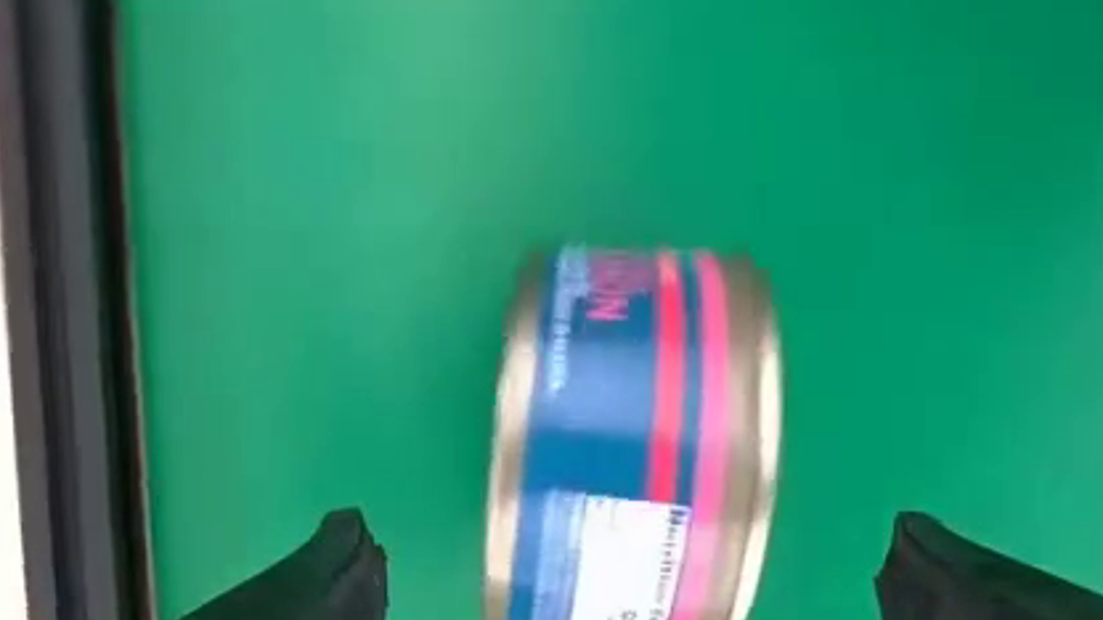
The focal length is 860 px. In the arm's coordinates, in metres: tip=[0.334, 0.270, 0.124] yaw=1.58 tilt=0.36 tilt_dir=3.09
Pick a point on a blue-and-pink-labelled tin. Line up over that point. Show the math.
Blue-and-pink-labelled tin: at (629, 454)
Going straight down, the gripper lands at: (611, 534)
Offset right in the image: about 0.003 m
Offset up in the image: about 0.013 m
Image right, in the arm's axes = (cos(yaw), sin(yaw)) = (cos(1.58), sin(1.58)) = (-0.009, 1.000)
Image up, in the arm's axes = (-sin(yaw), cos(yaw)) = (-1.000, -0.009)
Move = offset right * image right + offset up * image up = 0.003 * (-0.009, 1.000) + 0.013 * (-1.000, -0.009) = (-0.013, 0.003) m
Goal = tip + move = (0.334, 0.270) + (-0.013, 0.003) = (0.321, 0.273) m
Distance to move = sqrt((-0.013)^2 + 0.003^2) = 0.013 m
Lined up before moving (within 0.02 m)? 0.013 < 0.02, so yes
